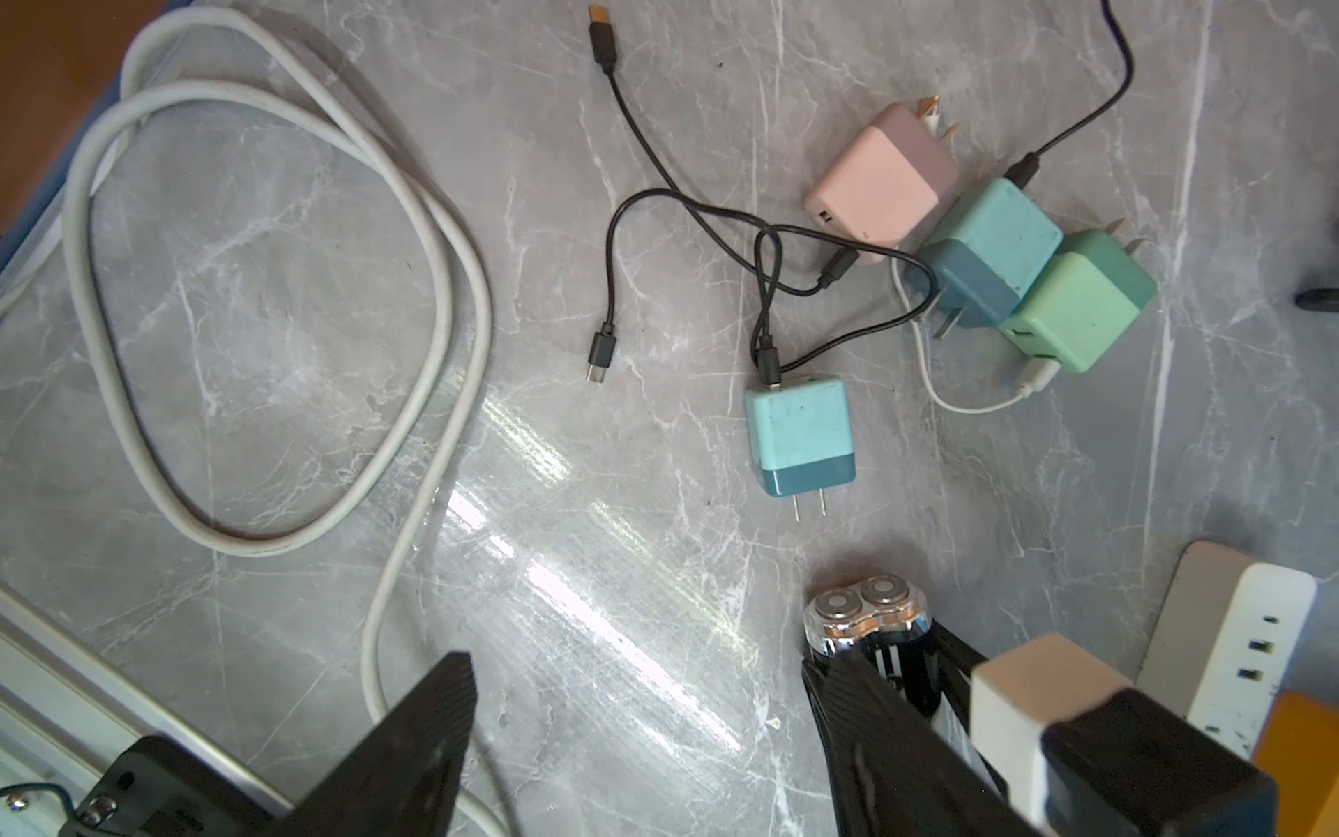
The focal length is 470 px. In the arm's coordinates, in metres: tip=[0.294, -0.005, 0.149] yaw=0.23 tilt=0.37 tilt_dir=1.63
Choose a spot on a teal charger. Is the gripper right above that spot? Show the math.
Teal charger: pixel (802, 440)
Where the gripper would land: (636, 489)
Gap right in the image ~ 0.072 m
Gap up in the image ~ 0.026 m
Image right, in the arm's axes = (cos(yaw), sin(yaw)) = (cos(0.23), sin(0.23)) = (0.974, 0.228)
Image up, in the arm's axes = (-sin(yaw), cos(yaw)) = (-0.228, 0.974)
Move = gap right * image right + gap up * image up = 0.072 * (0.974, 0.228) + 0.026 * (-0.228, 0.974) = (0.064, 0.042) m
Goal = tip + move = (0.294, -0.005) + (0.064, 0.042) = (0.358, 0.037) m
Distance to move = sqrt(0.064**2 + 0.042**2) = 0.077 m
Lined up (within 0.02 m)? 0.077 >= 0.02, so no
